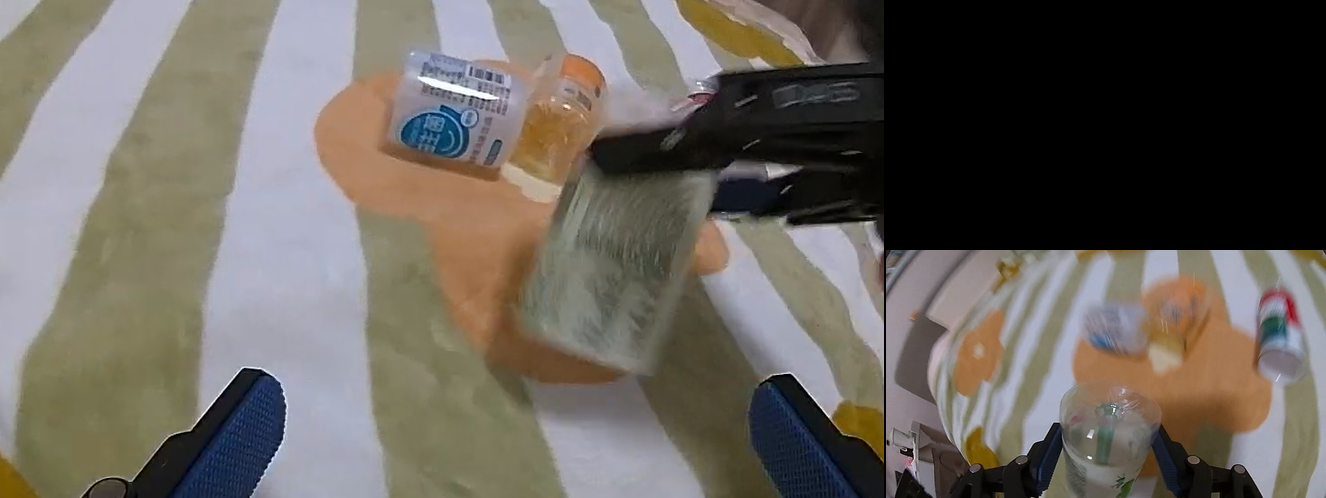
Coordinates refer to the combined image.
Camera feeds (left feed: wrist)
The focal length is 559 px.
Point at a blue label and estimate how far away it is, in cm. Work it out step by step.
Position in the image: (452, 114)
Edges: (395, 97), (521, 128)
Span in pixels = sqrt((521 - 395)^2 + (128 - 97)^2) = 130 px
Actual span ≈ 7.6 cm
Distance = focal length * actual span / span in pixels = 559 * 7.6 / 130 = 32.7 cm
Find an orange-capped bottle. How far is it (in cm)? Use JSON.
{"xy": [564, 117], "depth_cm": 34.7}
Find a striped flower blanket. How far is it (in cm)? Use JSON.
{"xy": [159, 117], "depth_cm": 27.0}
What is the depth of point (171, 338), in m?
0.18
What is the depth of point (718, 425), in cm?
26.2
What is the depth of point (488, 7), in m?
0.54
